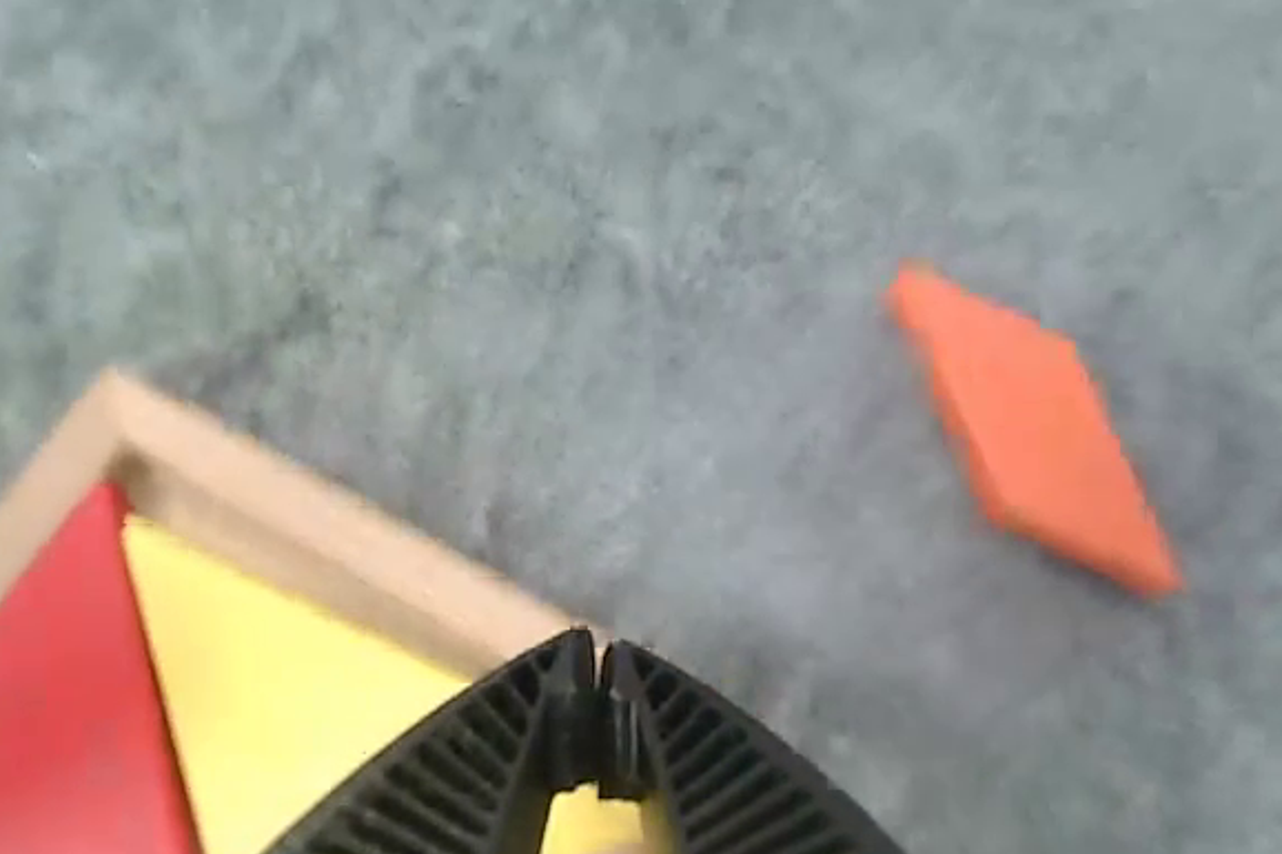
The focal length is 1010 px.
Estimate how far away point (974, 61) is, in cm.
20.7
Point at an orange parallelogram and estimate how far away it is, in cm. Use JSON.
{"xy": [1032, 429], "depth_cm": 18.1}
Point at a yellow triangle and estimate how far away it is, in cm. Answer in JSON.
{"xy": [320, 730], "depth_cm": 15.2}
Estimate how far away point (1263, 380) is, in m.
0.198
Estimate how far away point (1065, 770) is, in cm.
17.7
